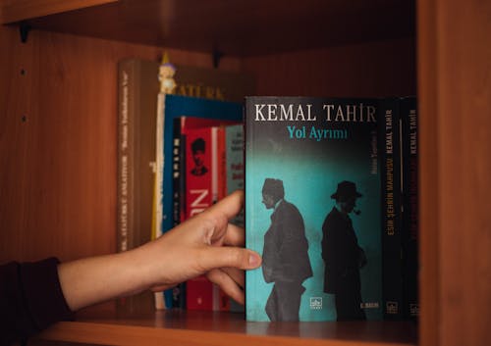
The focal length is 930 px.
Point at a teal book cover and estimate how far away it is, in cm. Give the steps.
Location: (313, 210)
Opposite edges: (309, 98), (317, 320)
Size in the image = √((317 - 309)² + (320 - 98)²) = 222 px
True size ≈ 19.5 cm
Distance = focal length · true size / size in the image = 930 · 19.5 / 222 = 81.7 cm
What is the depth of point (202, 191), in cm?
95.6
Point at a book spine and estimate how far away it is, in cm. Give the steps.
Location: (126, 163)
Opposite edges: (124, 310), (126, 61)
Size in the image = √((126 - 124)² + (310 - 61)²) = 249 px
True size ≈ 26.3 cm
Distance = focal length · true size / size in the image = 930 · 26.3 / 249 = 98.2 cm
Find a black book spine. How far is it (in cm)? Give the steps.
Location: (390, 208)
Opposite edges: (388, 98), (392, 318)
Size in the image = √((392 - 388)² + (318 - 98)²) = 220 px
True size ≈ 19.6 cm
Distance = focal length · true size / size in the image = 930 · 19.6 / 220 = 82.9 cm
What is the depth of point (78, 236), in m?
0.972
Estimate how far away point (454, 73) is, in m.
0.668
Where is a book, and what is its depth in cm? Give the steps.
Location: (135, 165)
Opposite edges: (133, 312), (136, 59)
Size in the image = √((136 - 133)² + (312 - 59)²) = 253 px
True size ≈ 26.6 cm
Distance = focal length · true size / size in the image = 930 · 26.6 / 253 = 97.8 cm
